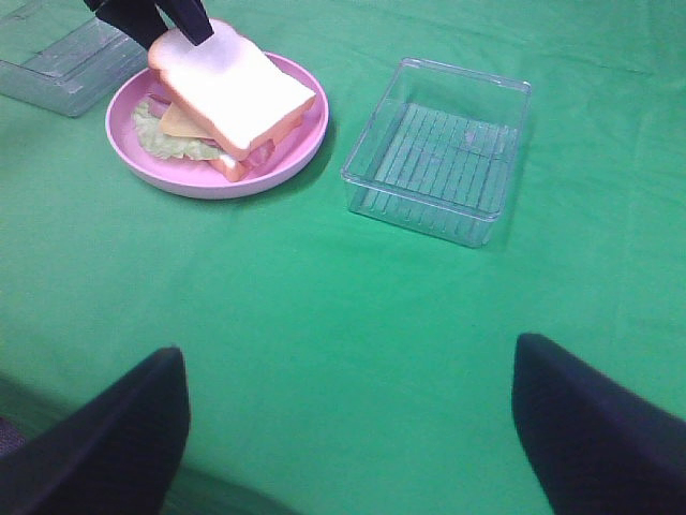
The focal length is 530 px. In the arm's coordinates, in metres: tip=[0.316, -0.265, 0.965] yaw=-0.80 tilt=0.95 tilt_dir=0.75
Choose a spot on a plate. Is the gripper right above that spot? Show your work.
Plate: at (187, 177)
Spot straight below the gripper: (321, 513)
Offset right in the picture ≈ -0.123 m
Offset up in the picture ≈ 0.269 m
Picture right, in the arm's axes = (cos(yaw), sin(yaw)) = (cos(-0.80), sin(-0.80)) = (0.697, -0.717)
Picture up, in the arm's axes = (-sin(yaw), cos(yaw)) = (0.717, 0.697)
Move = offset right · picture right + offset up · picture up = -0.123 · (0.697, -0.717) + 0.269 · (0.717, 0.697) = (0.107, 0.276) m
New position = tip + move = (0.316, -0.265) + (0.107, 0.276) = (0.423, 0.011) m
Length of the move = √(0.107² + 0.276²) = 0.296 m
Lined up (within 0.02 m)? 0.296 ≥ 0.02, so no
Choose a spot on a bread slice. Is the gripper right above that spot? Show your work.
Bread slice: at (222, 81)
Spot straight below the gripper: (321, 513)
Offset right in the picture ≈ -0.094 m
Offset up in the picture ≈ 0.344 m
Picture right, in the arm's axes = (cos(yaw), sin(yaw)) = (cos(-0.80), sin(-0.80)) = (0.697, -0.717)
Picture up, in the arm's axes = (-sin(yaw), cos(yaw)) = (0.717, 0.697)
Move = offset right · picture right + offset up · picture up = -0.094 · (0.697, -0.717) + 0.344 · (0.717, 0.697) = (0.181, 0.307) m
New position = tip + move = (0.316, -0.265) + (0.181, 0.307) = (0.497, 0.042) m
Length of the move = √(0.181² + 0.307²) = 0.356 m
Lined up (within 0.02 m)? 0.356 ≥ 0.02, so no
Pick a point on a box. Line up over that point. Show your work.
Box: at (430, 165)
Spot straight below the gripper: (321, 513)
Offset right in the picture ≈ 0.100 m
Offset up in the picture ≈ 0.298 m
Picture right, in the arm's axes = (cos(yaw), sin(yaw)) = (cos(-0.80), sin(-0.80)) = (0.697, -0.717)
Picture up, in the arm's axes = (-sin(yaw), cos(yaw)) = (0.717, 0.697)
Move = offset right · picture right + offset up · picture up = 0.100 · (0.697, -0.717) + 0.298 · (0.717, 0.697) = (0.283, 0.136) m
New position = tip + move = (0.316, -0.265) + (0.283, 0.136) = (0.599, -0.129) m
Length of the move = √(0.283² + 0.136²) = 0.314 m
Lined up before moving (within 0.02 m)? 0.314 ≥ 0.02, so no
